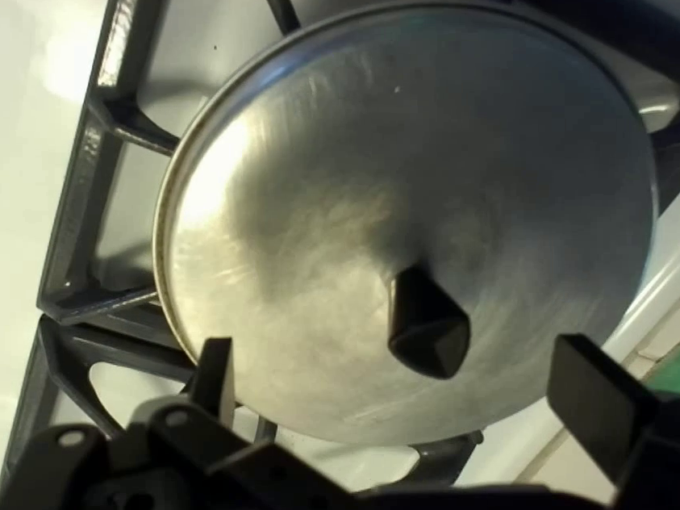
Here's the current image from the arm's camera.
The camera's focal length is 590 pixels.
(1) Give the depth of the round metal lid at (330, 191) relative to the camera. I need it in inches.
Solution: 6.7 in
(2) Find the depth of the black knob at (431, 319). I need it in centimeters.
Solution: 15.5 cm
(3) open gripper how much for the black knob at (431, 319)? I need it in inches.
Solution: 1.1 in
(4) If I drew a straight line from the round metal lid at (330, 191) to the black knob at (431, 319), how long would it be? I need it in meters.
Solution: 0.047 m
